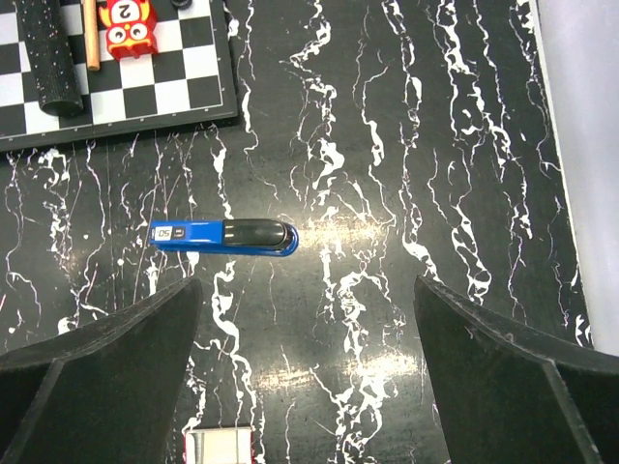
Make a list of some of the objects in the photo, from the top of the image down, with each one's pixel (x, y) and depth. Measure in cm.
1. wooden stick: [90, 14]; 40.7 cm
2. red owl toy: [131, 24]; 40.0 cm
3. black cylinder: [46, 43]; 38.2 cm
4. black and white chessboard: [190, 79]; 41.5 cm
5. blue stapler: [249, 236]; 36.1 cm

